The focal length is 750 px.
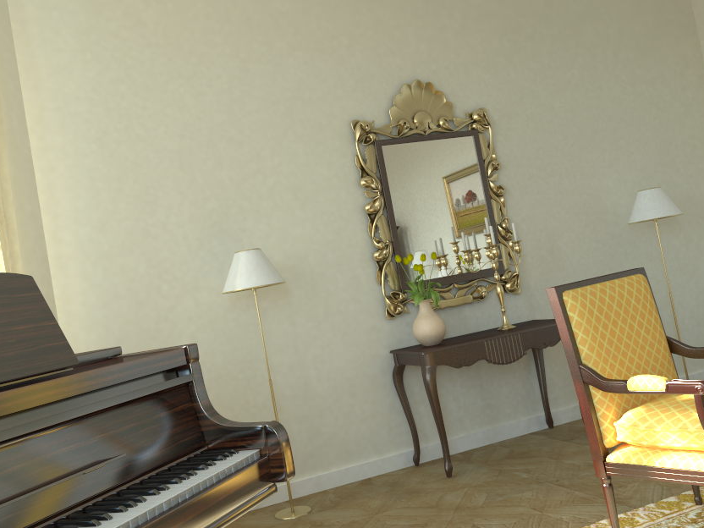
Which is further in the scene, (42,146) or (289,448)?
(42,146)

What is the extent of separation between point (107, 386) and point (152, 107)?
3.12 m

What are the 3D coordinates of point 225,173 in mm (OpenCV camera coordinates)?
(-803, -577, 4726)

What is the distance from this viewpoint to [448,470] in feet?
14.9

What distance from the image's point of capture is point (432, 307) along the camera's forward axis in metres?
5.17

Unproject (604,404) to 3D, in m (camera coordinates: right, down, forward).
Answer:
(1.01, 0.56, 3.06)

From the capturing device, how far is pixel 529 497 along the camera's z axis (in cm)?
395

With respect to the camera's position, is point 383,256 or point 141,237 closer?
point 141,237

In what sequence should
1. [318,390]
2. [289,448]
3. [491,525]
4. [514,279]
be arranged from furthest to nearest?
[514,279] → [318,390] → [491,525] → [289,448]

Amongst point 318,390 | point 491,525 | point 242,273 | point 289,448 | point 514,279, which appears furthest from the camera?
point 514,279

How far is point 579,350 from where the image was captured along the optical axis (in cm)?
309

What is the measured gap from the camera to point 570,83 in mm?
5797

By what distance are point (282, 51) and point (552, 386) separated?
3025mm

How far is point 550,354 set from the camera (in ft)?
18.0

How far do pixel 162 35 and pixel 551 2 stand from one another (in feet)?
9.87

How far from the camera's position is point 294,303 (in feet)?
15.8

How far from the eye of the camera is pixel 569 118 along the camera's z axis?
5763 millimetres

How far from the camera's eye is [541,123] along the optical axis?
5662 mm

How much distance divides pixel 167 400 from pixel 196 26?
3.35 metres

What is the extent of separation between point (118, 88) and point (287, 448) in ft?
10.5

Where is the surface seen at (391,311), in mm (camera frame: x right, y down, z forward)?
(259, 317, 4999)

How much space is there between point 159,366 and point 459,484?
282cm

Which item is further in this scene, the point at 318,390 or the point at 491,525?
the point at 318,390
